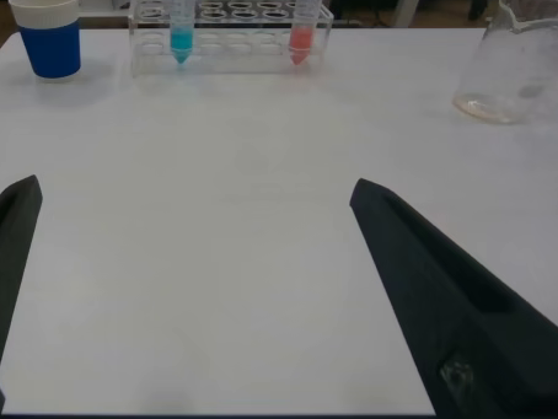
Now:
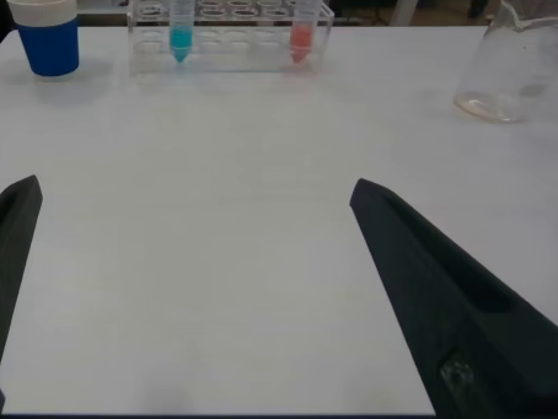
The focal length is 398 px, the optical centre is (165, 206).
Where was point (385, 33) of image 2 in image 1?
[385, 35]
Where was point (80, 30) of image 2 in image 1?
[82, 32]
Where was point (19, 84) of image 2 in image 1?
[21, 85]
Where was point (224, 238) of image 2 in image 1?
[224, 239]
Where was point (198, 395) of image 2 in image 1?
[198, 393]
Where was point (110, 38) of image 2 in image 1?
[111, 40]
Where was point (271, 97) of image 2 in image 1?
[271, 99]
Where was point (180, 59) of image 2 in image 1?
[180, 61]
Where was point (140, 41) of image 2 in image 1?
[141, 43]
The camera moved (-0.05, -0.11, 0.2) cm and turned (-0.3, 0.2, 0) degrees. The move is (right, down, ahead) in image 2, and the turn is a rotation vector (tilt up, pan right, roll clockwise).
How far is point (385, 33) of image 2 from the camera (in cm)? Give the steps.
Match in image 1: (385, 35)
Lens distortion: small
With the camera's turn undone = (385, 35) rotated by (0.3, -0.2, 0) degrees = (384, 33)
Disparity in x = 384 - 385 = -1 px, too small to triangulate
Estimated depth: about 59.8 cm
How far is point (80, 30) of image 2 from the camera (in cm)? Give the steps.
Match in image 1: (82, 32)
Lens distortion: small
With the camera's turn undone = (82, 32) rotated by (0.3, -0.2, 0) degrees = (80, 29)
Disparity in y = 29 - 30 = -1 px, too small to triangulate
Estimated depth: about 60.3 cm
